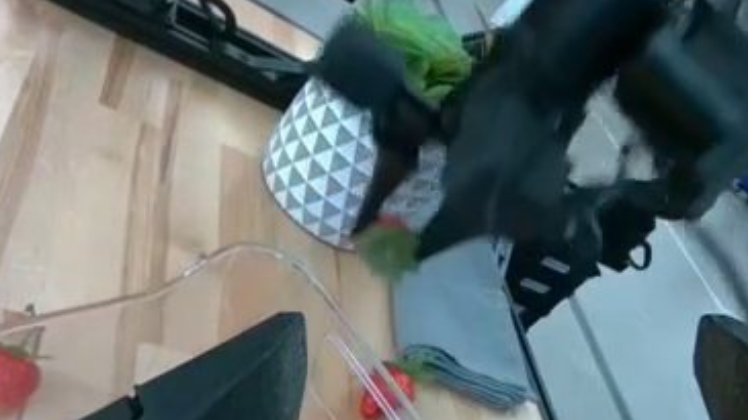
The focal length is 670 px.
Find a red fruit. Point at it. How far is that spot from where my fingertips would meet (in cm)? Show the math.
Where the fingertips would meet: pixel (505, 342), depth: about 11.0 cm
Red fruit: pixel (3, 375), depth: about 27.6 cm
Forward = object depth - fingertip depth = 27.6 - 11.0 = 16.6 cm
Right of the fingertips: about -19.5 cm
Down from the fingertips: about 4.4 cm
Straight-line distance = sqrt(forward^2 + right^2 + down^2) = sqrt(16.6^2 + (-19.5)^2 + 4.4^2) = 26.0 cm
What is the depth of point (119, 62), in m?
0.485
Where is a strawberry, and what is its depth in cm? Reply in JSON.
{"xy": [371, 406], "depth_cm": 41.0}
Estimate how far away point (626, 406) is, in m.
2.582
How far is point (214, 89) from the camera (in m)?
0.539
